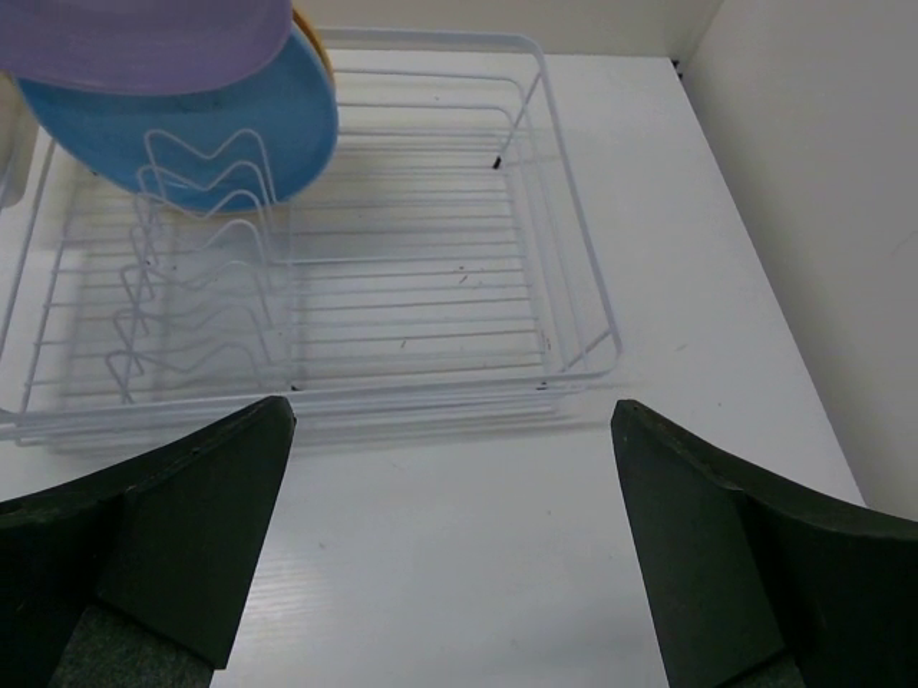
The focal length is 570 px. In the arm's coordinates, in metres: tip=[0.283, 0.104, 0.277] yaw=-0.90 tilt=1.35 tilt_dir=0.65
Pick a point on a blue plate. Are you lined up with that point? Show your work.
Blue plate: pixel (284, 103)
Where the gripper would land if it went straight down: (428, 544)
Offset right in the image ~ -0.115 m
Offset up in the image ~ 0.278 m
Image right, in the arm's axes = (cos(yaw), sin(yaw)) = (cos(-0.90), sin(-0.90)) = (0.622, -0.783)
Image up, in the arm's axes = (-sin(yaw), cos(yaw)) = (0.783, 0.622)
Move = offset right * image right + offset up * image up = -0.115 * (0.622, -0.783) + 0.278 * (0.783, 0.622) = (0.146, 0.263) m
Target = tip + move = (0.283, 0.104) + (0.146, 0.263) = (0.429, 0.367) m
Length of the move = sqrt(0.146**2 + 0.263**2) = 0.301 m
Lined up (within 0.02 m)? 0.301 >= 0.02, so no
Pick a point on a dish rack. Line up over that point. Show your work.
Dish rack: pixel (425, 283)
Where the gripper would land if it went straight down: (428, 544)
Offset right in the image ~ -0.011 m
Offset up in the image ~ 0.210 m
Image right, in the arm's axes = (cos(yaw), sin(yaw)) = (cos(-0.90), sin(-0.90)) = (0.622, -0.783)
Image up, in the arm's axes = (-sin(yaw), cos(yaw)) = (0.783, 0.622)
Move = offset right * image right + offset up * image up = -0.011 * (0.622, -0.783) + 0.210 * (0.783, 0.622) = (0.158, 0.139) m
Target = tip + move = (0.283, 0.104) + (0.158, 0.139) = (0.441, 0.243) m
Length of the move = sqrt(0.158**2 + 0.139**2) = 0.210 m
Lined up already (within 0.02 m)? 0.210 >= 0.02, so no
